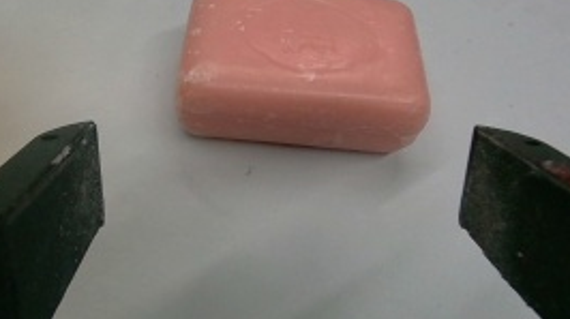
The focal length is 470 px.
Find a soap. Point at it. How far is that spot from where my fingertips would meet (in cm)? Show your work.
Where the fingertips would meet: pixel (275, 153), depth ~ 11.4 cm
Soap: pixel (305, 65), depth ~ 13.8 cm
Forward = object depth - fingertip depth = 13.8 - 11.4 = 2.4 cm
Right of the fingertips ~ 1.1 cm
Down from the fingertips ~ -2.4 cm
Straight-line distance = sqrt(forward**2 + right**2 + down**2) = sqrt(2.4**2 + 1.1**2 + (-2.4)**2) = 3.6 cm
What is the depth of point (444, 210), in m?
0.146
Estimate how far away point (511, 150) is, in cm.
7.7
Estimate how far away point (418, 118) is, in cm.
13.7
